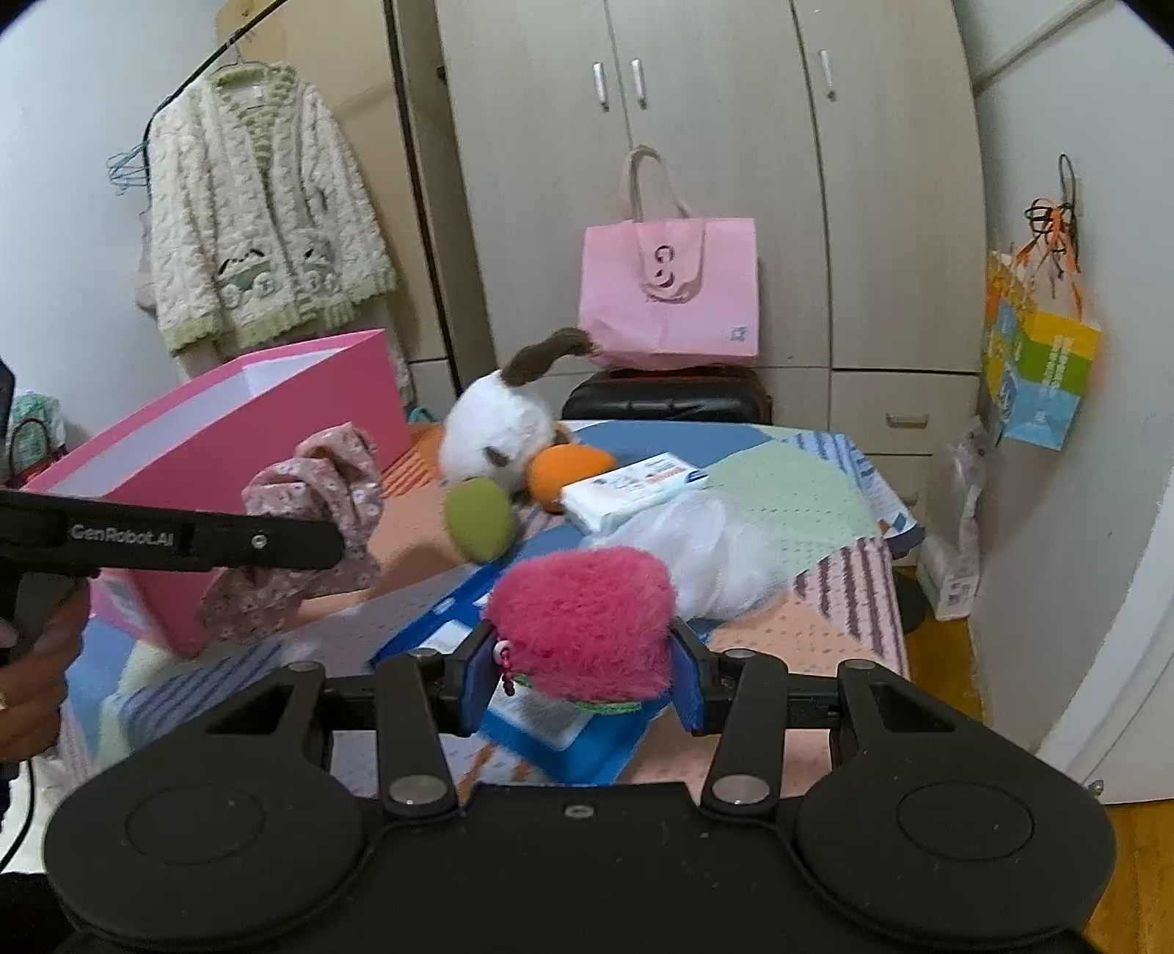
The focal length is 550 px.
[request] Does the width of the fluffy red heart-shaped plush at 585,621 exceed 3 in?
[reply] no
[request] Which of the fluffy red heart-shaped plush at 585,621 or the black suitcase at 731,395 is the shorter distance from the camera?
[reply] the fluffy red heart-shaped plush
